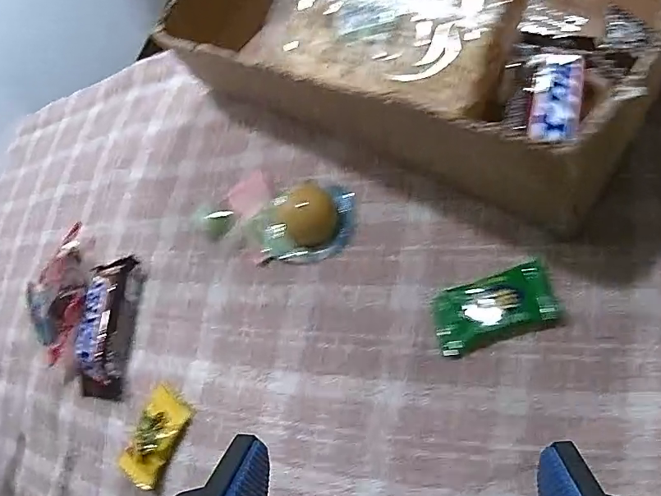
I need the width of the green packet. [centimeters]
2.3 cm.
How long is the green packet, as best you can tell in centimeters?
4.6 cm.
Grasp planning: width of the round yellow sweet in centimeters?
2.5 cm.
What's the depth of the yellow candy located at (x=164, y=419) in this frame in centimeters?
21.5 cm.
